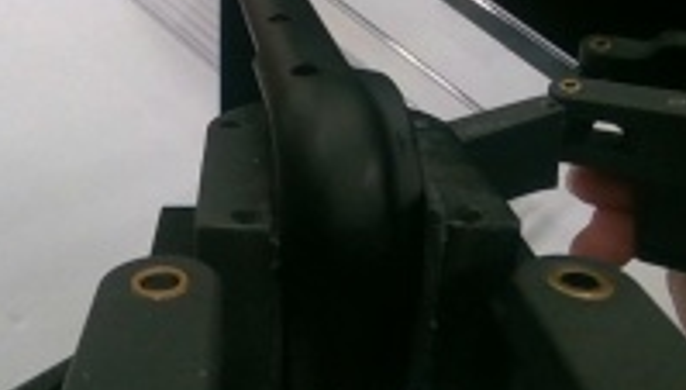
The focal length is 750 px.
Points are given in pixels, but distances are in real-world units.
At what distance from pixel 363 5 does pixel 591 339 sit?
1.427ft

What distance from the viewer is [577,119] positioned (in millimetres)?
182

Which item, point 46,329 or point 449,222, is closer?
point 449,222

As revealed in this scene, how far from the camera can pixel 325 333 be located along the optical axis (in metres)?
0.086

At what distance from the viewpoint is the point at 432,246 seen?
0.274ft

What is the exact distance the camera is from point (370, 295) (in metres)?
0.085

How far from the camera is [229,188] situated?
89 millimetres

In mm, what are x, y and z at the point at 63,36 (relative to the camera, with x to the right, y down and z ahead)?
(-133, -75, 337)

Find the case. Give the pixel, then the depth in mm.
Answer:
[325,174], 85 mm

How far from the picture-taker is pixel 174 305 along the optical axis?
0.070 meters

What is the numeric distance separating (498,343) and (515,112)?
0.356 feet

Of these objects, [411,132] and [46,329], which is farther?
[46,329]

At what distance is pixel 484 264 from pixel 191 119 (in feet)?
0.897

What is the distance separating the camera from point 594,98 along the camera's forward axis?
180mm

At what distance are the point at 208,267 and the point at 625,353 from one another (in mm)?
39

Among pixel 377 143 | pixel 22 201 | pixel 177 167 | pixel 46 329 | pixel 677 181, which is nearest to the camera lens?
pixel 377 143

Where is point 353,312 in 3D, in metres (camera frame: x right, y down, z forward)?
(0.001, 0.013, 0.085)

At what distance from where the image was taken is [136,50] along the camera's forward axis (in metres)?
0.354
